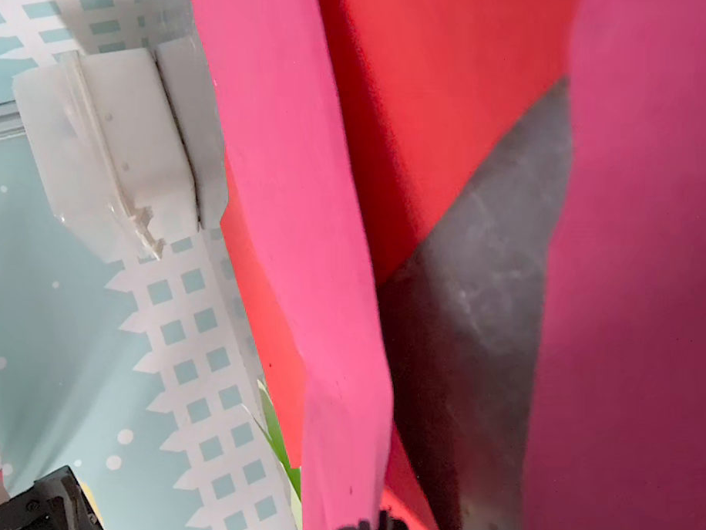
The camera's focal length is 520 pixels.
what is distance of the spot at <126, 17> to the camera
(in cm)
In camera coordinates, the spot at <126, 17> has a depth of 57.4 centimetres.
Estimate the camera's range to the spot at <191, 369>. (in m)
The spot at <191, 369> appears at a camera distance of 0.800 metres.
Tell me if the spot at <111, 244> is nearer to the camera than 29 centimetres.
No
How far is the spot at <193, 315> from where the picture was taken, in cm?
The spot at <193, 315> has a depth from the camera of 80.1 centimetres.
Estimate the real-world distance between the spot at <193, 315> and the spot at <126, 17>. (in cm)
The distance separating the spot at <193, 315> and the spot at <126, 17> is roughly 39.5 centimetres.
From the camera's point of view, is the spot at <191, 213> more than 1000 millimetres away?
No
